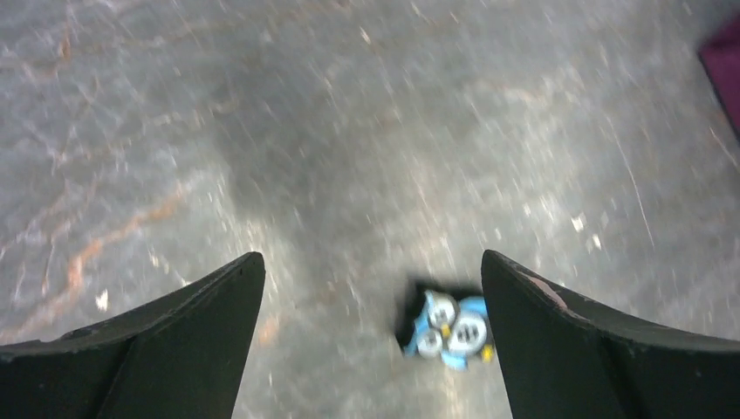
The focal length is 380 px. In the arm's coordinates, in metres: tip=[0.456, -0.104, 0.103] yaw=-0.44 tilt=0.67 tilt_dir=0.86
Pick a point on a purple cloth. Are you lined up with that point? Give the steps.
Purple cloth: at (720, 50)
Spot straight below the gripper: (343, 207)
Gap right in the image: about 0.247 m
Gap up in the image: about 0.094 m
Image right, in the arm's axes = (cos(yaw), sin(yaw)) = (cos(-0.44), sin(-0.44)) = (0.905, -0.426)
Image up, in the arm's axes = (-sin(yaw), cos(yaw)) = (0.426, 0.905)
Move = gap right * image right + gap up * image up = 0.247 * (0.905, -0.426) + 0.094 * (0.426, 0.905) = (0.264, -0.020) m
Target = tip + move = (0.456, -0.104) + (0.264, -0.020) = (0.720, -0.124) m
Distance to move = sqrt(0.264^2 + (-0.020)^2) = 0.265 m
Lined up (within 0.02 m)? 0.265 >= 0.02, so no
